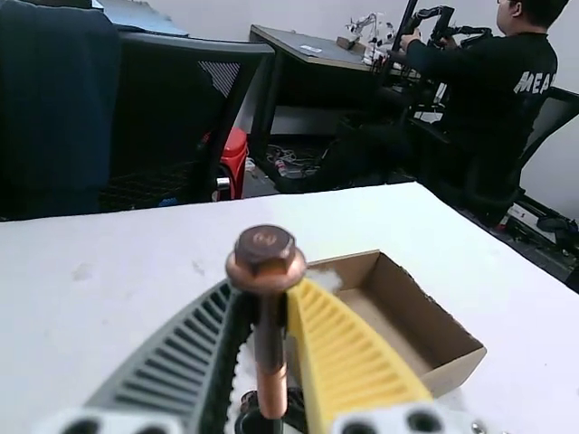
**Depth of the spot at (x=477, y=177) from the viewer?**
about 1.784 m

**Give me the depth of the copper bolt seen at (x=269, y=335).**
about 0.119 m

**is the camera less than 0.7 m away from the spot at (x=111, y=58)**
yes

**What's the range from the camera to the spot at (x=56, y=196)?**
about 0.486 m

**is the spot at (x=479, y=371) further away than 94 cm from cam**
no

